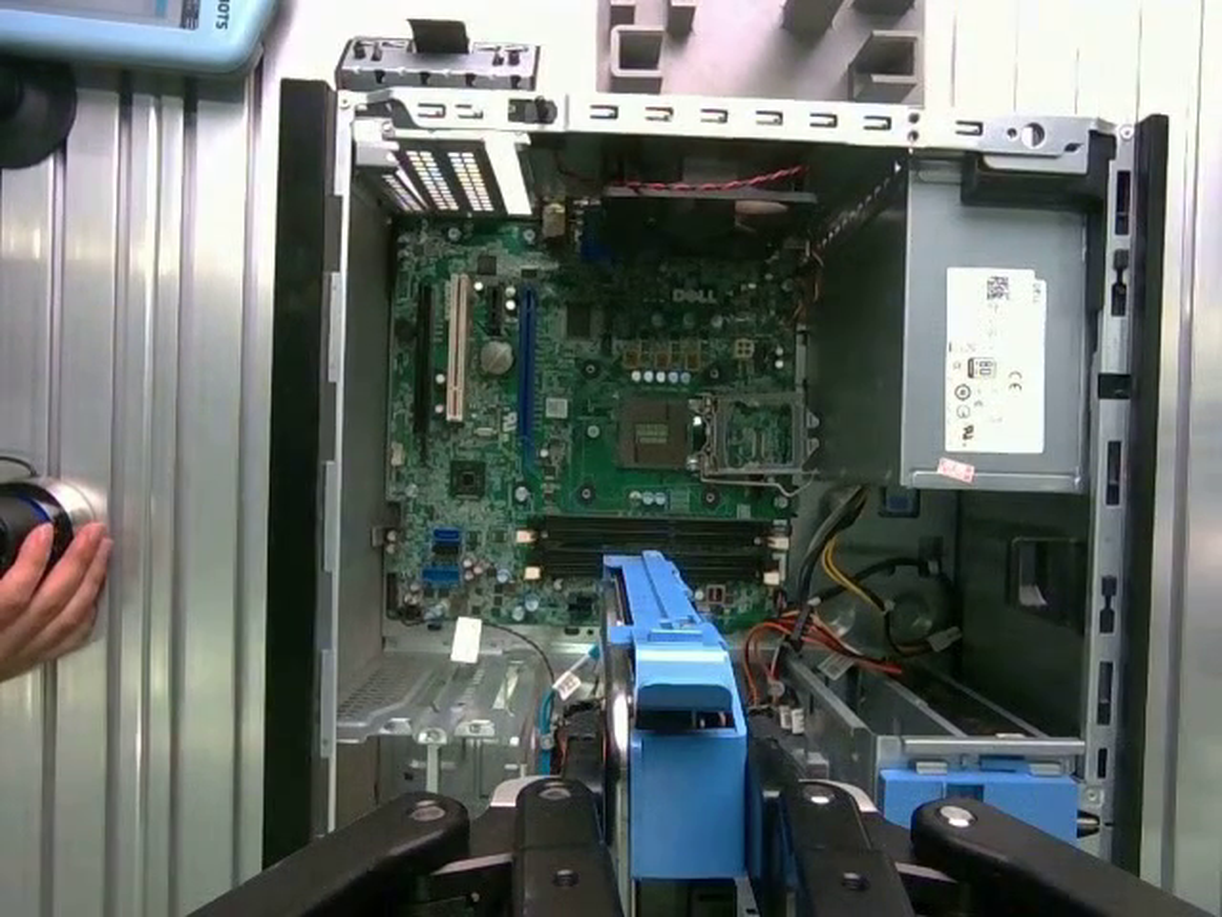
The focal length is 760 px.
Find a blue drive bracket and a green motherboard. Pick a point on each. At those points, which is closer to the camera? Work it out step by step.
Blue drive bracket: pixel (690, 721), depth ~ 14.0 cm
Green motherboard: pixel (592, 402), depth ~ 45.3 cm
Depths: 14.0 < 45.3
Closer: blue drive bracket
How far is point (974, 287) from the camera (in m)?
0.32
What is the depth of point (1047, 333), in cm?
31.7
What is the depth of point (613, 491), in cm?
45.4
